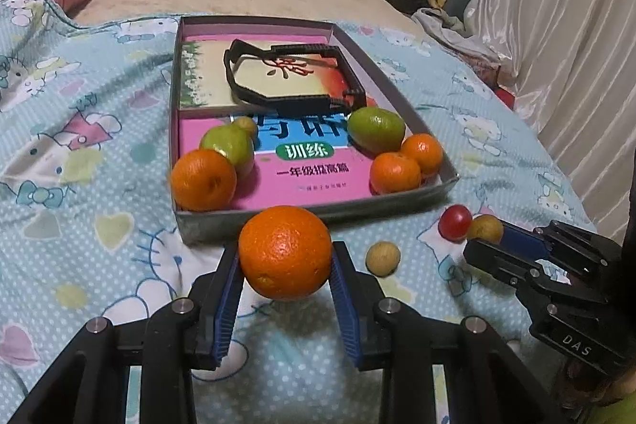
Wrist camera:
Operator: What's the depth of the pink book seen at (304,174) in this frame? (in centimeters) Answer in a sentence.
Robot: From the viewpoint of this photo, the pink book seen at (304,174) is 23.1 cm away.
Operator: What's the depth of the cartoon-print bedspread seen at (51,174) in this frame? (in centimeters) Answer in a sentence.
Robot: From the viewpoint of this photo, the cartoon-print bedspread seen at (51,174) is 17.4 cm away.
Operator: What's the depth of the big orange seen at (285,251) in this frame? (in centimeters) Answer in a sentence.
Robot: From the viewpoint of this photo, the big orange seen at (285,251) is 10.3 cm away.
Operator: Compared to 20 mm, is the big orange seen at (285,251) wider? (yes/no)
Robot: yes
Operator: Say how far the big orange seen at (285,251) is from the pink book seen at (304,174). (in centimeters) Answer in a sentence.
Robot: The actual distance between the big orange seen at (285,251) and the pink book seen at (304,174) is close to 13.1 cm.
